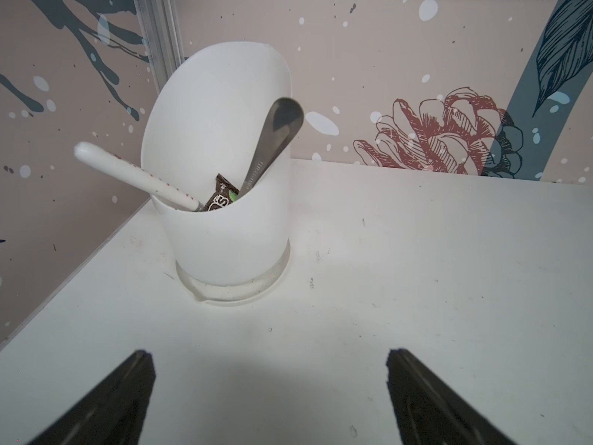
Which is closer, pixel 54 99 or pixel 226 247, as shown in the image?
pixel 226 247

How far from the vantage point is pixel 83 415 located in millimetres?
59

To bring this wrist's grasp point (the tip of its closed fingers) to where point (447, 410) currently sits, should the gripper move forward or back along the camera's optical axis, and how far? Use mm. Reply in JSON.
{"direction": "back", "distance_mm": 25}

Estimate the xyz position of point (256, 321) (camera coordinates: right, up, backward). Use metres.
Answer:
(-0.035, -0.080, -0.214)

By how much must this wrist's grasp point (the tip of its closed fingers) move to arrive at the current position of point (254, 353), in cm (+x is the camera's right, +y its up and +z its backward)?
(-2.4, -4.7, -9.9)

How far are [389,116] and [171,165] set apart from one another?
14.77 inches

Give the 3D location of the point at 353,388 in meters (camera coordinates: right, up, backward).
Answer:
(0.039, -0.109, -0.183)

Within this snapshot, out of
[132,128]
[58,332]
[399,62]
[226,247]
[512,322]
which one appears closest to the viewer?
[226,247]

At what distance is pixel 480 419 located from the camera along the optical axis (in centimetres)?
6.8

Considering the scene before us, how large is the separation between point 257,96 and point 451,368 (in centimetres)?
25.5

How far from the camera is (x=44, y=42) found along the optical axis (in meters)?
0.24

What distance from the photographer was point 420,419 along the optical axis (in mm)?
83

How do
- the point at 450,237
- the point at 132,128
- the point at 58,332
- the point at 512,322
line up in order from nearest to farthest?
the point at 58,332
the point at 512,322
the point at 450,237
the point at 132,128

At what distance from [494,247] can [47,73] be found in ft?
1.73

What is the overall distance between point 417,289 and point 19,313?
40.8 cm

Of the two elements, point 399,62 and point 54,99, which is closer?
point 54,99

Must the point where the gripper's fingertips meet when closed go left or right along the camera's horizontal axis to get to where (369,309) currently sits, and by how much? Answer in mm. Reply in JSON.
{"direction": "right", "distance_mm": 74}

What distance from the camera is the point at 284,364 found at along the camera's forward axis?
191mm

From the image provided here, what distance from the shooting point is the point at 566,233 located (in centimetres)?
33.3

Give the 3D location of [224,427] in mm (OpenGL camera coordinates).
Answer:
(-47, -124, -159)

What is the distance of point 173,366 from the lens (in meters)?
0.18

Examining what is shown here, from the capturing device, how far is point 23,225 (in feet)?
0.77

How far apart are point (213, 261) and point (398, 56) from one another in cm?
41.0

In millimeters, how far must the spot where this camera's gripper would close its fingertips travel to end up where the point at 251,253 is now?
96

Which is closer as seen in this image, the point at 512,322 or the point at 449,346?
the point at 449,346

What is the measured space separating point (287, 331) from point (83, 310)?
0.18m

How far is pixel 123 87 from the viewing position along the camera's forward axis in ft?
1.12
